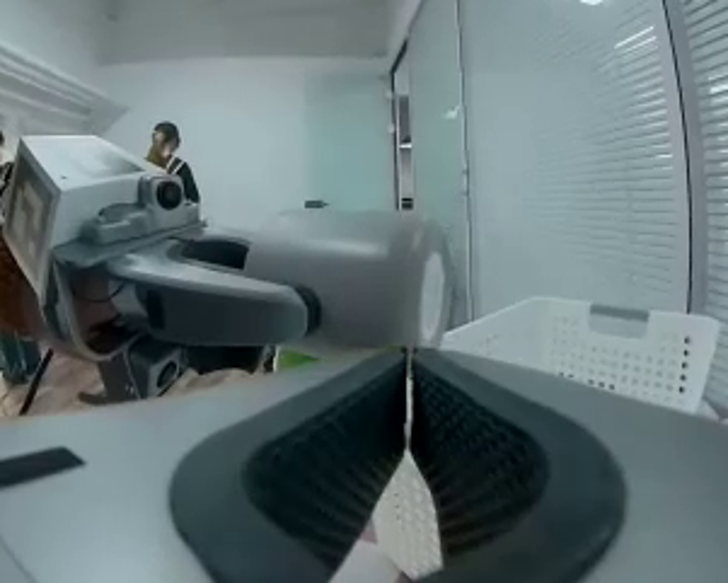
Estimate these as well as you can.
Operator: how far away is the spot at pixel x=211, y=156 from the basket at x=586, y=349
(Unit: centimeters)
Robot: 370.4 cm
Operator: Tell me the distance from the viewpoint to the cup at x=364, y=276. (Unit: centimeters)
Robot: 16.4 cm
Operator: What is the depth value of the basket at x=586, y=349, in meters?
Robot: 0.484 m
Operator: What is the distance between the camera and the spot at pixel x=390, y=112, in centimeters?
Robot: 341.5 cm
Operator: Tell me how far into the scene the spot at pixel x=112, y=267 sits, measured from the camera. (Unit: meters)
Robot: 0.176 m
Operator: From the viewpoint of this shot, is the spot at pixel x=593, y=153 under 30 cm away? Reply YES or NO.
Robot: NO
